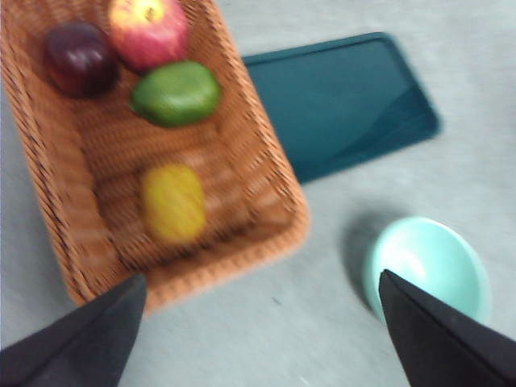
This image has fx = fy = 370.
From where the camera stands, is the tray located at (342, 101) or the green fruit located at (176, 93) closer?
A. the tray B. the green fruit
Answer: B.
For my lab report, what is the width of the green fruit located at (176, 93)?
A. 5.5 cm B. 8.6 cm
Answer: A.
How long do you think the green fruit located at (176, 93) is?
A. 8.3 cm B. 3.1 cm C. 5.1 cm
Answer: A.
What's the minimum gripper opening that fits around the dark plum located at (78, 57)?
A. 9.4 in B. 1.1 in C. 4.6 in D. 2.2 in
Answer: D.
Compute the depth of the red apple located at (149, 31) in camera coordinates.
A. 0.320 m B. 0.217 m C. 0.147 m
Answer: A.
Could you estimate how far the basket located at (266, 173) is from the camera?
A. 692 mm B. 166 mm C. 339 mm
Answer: C.
